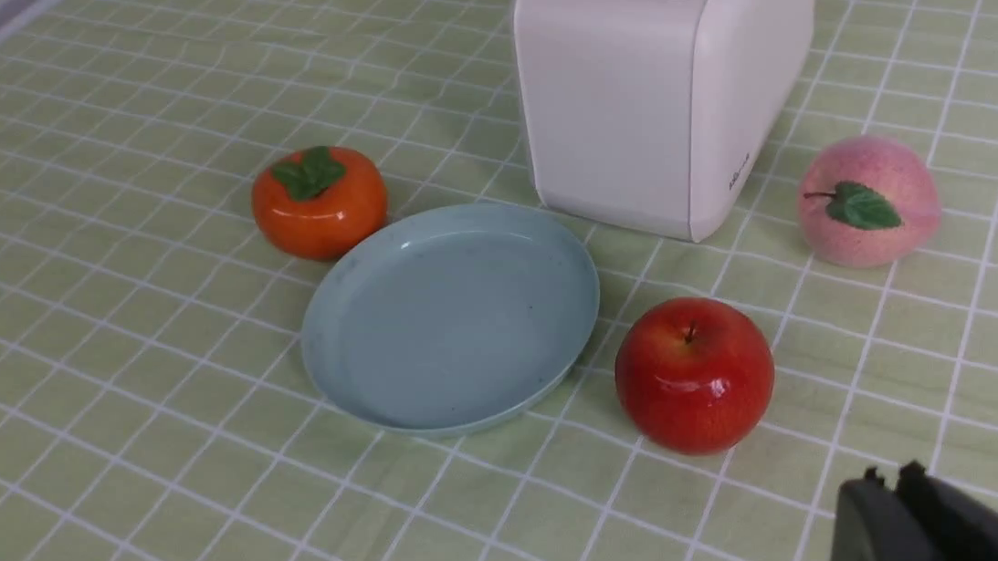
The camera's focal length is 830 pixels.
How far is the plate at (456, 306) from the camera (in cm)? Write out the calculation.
Actual span ≈ 18.7 cm
Edge pixels: (303, 360), (598, 282)
Span in pixels = √((598 - 303)² + (360 - 282)²) = 305 px
Distance from the camera = focal length × actual span / span in pixels = 830 × 18.7 / 305 = 50.9 cm
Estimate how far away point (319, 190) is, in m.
0.550
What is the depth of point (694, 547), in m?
0.414
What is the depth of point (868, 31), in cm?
66.3
